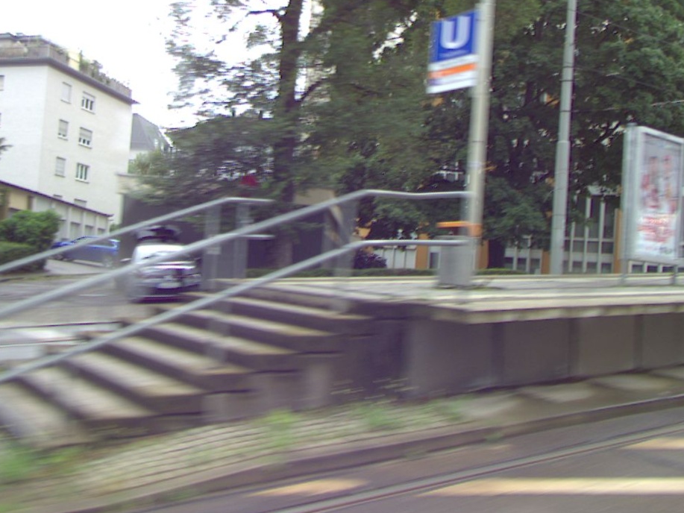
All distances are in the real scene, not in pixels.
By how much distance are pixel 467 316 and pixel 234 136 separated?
1080 centimetres

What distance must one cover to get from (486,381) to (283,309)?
1962 millimetres

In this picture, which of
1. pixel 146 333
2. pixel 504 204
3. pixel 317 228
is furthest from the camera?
pixel 504 204

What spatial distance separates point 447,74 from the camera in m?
9.40

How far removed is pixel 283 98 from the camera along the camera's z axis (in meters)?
17.8

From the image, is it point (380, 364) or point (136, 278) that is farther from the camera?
point (136, 278)

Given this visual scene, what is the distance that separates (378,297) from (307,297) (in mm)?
600

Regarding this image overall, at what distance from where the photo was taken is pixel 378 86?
1843 centimetres

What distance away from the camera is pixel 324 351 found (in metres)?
5.96

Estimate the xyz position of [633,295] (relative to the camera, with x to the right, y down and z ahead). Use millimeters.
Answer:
(2746, 356, 7546)

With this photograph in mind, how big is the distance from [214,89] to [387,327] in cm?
1255

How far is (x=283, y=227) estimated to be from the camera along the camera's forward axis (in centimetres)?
1801

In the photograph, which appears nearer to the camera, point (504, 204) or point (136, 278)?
point (136, 278)

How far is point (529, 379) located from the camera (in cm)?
712

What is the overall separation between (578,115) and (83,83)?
3898cm

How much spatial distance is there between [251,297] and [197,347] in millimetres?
1215

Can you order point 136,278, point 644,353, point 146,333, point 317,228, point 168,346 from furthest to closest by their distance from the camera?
point 317,228
point 136,278
point 644,353
point 146,333
point 168,346

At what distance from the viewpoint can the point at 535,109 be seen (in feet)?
89.2

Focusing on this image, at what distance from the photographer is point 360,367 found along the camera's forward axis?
244 inches

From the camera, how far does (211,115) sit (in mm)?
15565

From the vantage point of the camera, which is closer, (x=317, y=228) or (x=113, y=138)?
(x=317, y=228)

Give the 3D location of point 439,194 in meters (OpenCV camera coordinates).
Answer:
(3.49, -2.23, 27.97)

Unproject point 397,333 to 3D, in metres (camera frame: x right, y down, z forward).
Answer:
(0.45, 0.63, 6.42)
